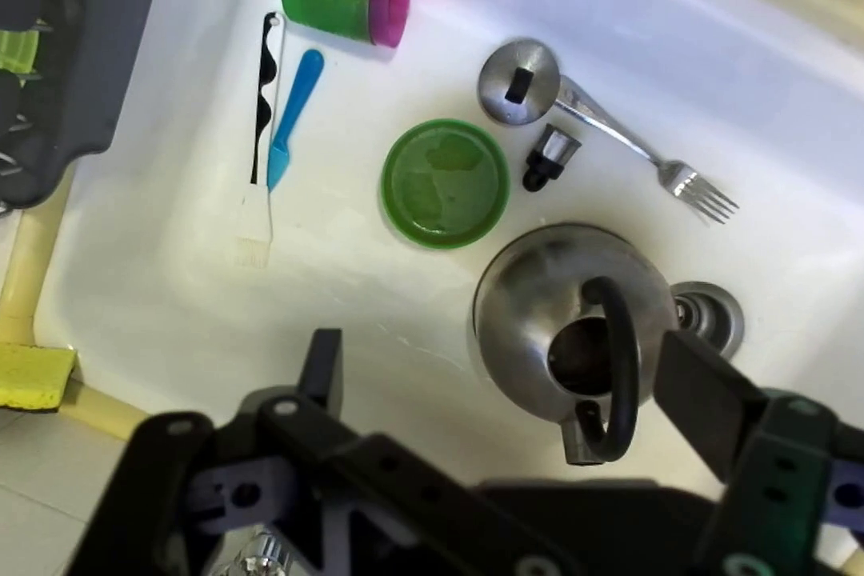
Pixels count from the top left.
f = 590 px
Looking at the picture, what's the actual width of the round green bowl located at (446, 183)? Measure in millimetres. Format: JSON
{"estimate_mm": 127}
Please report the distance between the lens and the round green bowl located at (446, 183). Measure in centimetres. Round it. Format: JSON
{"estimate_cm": 59}
